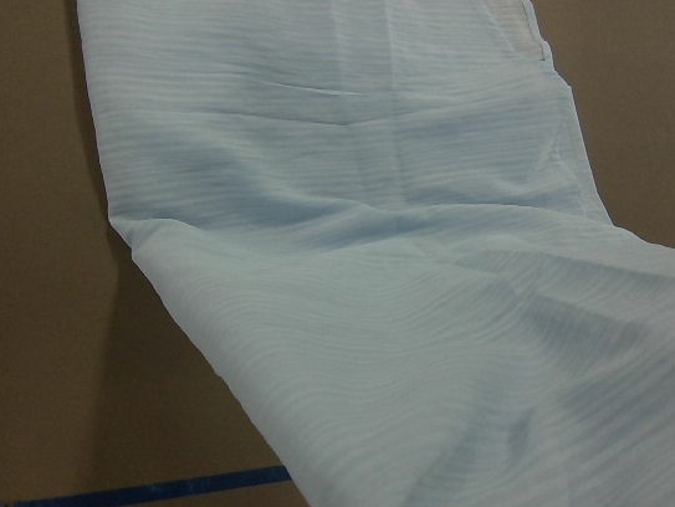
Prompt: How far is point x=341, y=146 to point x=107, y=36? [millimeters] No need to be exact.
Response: ~166 mm

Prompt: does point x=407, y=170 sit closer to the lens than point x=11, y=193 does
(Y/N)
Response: N

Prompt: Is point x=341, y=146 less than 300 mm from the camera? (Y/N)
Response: N

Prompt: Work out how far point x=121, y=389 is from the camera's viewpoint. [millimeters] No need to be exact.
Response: ~350 mm

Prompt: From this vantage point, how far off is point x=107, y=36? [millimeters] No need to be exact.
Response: ~364 mm

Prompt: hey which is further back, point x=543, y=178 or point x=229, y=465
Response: point x=543, y=178

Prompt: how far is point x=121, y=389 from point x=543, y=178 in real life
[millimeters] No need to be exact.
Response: ~344 mm

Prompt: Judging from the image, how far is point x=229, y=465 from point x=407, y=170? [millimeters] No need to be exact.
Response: ~231 mm

